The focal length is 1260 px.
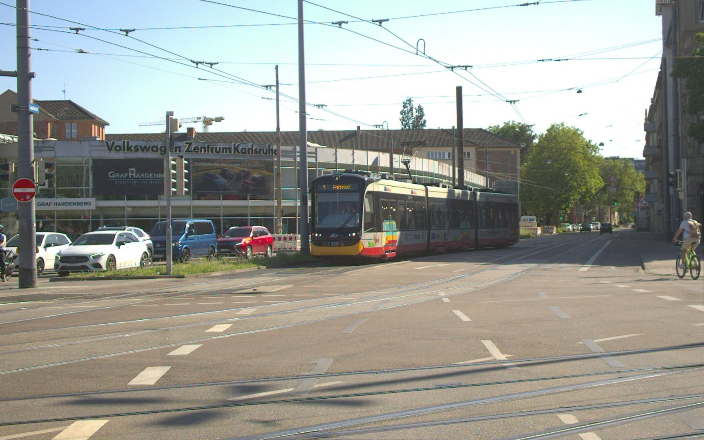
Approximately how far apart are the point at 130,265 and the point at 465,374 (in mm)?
24898

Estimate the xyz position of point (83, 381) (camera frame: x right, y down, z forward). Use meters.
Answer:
(-2.53, 1.56, 11.92)

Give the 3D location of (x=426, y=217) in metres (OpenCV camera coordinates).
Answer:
(3.40, 0.11, 55.28)

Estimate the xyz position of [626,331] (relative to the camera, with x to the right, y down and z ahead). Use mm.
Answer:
(3640, 1509, 16506)

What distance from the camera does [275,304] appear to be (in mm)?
22974

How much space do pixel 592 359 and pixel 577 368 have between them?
2.30 feet

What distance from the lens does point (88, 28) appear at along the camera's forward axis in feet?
87.8

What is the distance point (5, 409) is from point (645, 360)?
21.6 feet

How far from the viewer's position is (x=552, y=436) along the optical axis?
28.7 feet

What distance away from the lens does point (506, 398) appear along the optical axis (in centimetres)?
1057

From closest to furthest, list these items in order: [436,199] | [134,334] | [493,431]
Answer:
1. [493,431]
2. [134,334]
3. [436,199]

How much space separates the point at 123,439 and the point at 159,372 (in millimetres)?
3882

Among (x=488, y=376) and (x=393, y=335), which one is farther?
(x=393, y=335)

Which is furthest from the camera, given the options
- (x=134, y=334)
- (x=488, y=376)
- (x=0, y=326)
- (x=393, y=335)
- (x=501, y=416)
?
(x=0, y=326)

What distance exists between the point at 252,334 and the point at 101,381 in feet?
16.9

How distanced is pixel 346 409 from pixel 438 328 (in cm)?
686

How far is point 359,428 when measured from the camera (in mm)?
9167

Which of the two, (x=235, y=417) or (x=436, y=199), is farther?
(x=436, y=199)

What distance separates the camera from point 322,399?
1051 centimetres

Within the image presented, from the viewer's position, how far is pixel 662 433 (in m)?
8.72

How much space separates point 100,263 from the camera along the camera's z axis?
39.7 metres

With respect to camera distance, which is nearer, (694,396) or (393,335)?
(694,396)

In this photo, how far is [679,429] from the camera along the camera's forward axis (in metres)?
8.93
